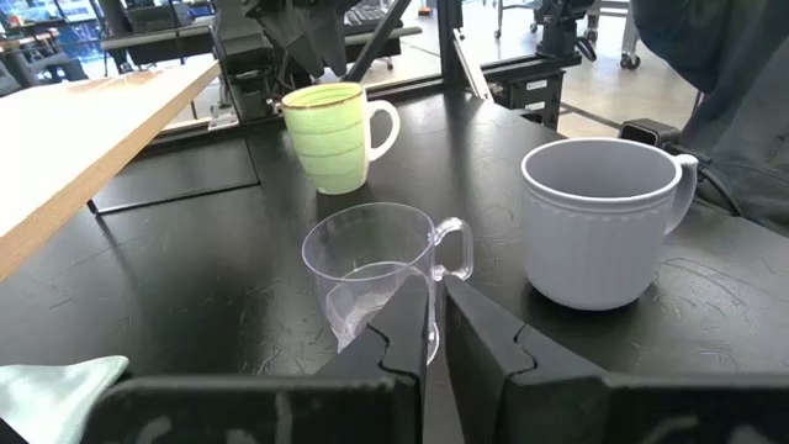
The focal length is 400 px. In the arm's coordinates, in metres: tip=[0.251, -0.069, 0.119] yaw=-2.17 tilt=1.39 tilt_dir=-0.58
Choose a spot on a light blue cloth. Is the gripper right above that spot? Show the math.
Light blue cloth: pixel (51, 394)
Where the gripper would land: below the image
Error right in the image ~ -0.230 m
Error up in the image ~ 0.066 m
Image right, in the arm's axes = (cos(yaw), sin(yaw)) = (cos(-2.17), sin(-2.17)) = (-0.564, -0.826)
Image up, in the arm's axes = (-sin(yaw), cos(yaw)) = (0.826, -0.564)
Move = error right * image right + error up * image up = -0.230 * (-0.564, -0.826) + 0.066 * (0.826, -0.564) = (0.184, 0.153) m
Target = tip + move = (0.251, -0.069) + (0.184, 0.153) = (0.435, 0.084) m
Distance to move = sqrt(0.184**2 + 0.153**2) = 0.239 m
Lined up (within 0.02 m)? 0.239 >= 0.02, so no
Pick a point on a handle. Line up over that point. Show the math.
Handle: pixel (379, 105)
Where the gripper would land: below the image
Error right in the image ~ -0.036 m
Error up in the image ~ 0.357 m
Image right, in the arm's axes = (cos(yaw), sin(yaw)) = (cos(-2.17), sin(-2.17)) = (-0.564, -0.826)
Image up, in the arm's axes = (-sin(yaw), cos(yaw)) = (0.826, -0.564)
Move = error right * image right + error up * image up = -0.036 * (-0.564, -0.826) + 0.357 * (0.826, -0.564) = (0.315, -0.172) m
Target = tip + move = (0.251, -0.069) + (0.315, -0.172) = (0.566, -0.241) m
Distance to move = sqrt(0.315**2 + (-0.172)**2) = 0.359 m
Lined up before moving (within 0.02 m)? 0.359 >= 0.02, so no
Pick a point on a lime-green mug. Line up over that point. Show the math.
Lime-green mug: pixel (327, 110)
Where the gripper would land: below the image
Error right in the image ~ -0.081 m
Error up in the image ~ 0.299 m
Image right, in the arm's axes = (cos(yaw), sin(yaw)) = (cos(-2.17), sin(-2.17)) = (-0.564, -0.826)
Image up, in the arm's axes = (-sin(yaw), cos(yaw)) = (0.826, -0.564)
Move = error right * image right + error up * image up = -0.081 * (-0.564, -0.826) + 0.299 * (0.826, -0.564) = (0.293, -0.102) m
Target = tip + move = (0.251, -0.069) + (0.293, -0.102) = (0.544, -0.171) m
Distance to move = sqrt(0.293**2 + (-0.102)**2) = 0.310 m
Lined up before moving (within 0.02 m)? 0.310 >= 0.02, so no
